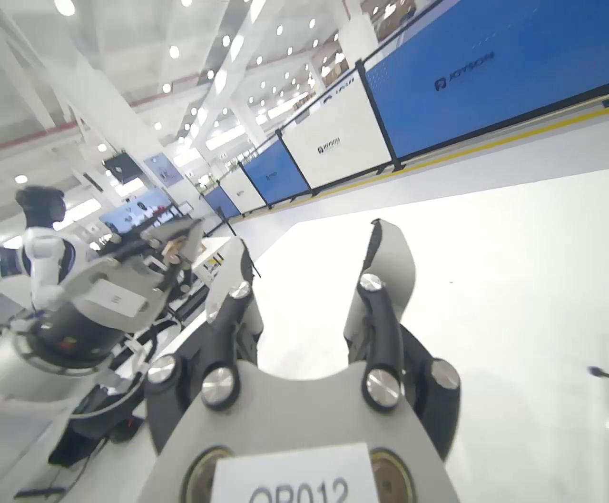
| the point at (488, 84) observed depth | 156.1 centimetres |
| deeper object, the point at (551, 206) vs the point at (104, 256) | the point at (551, 206) |
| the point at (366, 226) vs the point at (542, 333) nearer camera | the point at (542, 333) |
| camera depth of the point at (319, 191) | 310.9 centimetres |
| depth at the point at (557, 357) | 17.2 centimetres |
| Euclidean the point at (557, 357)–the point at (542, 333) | 2.2 centimetres |
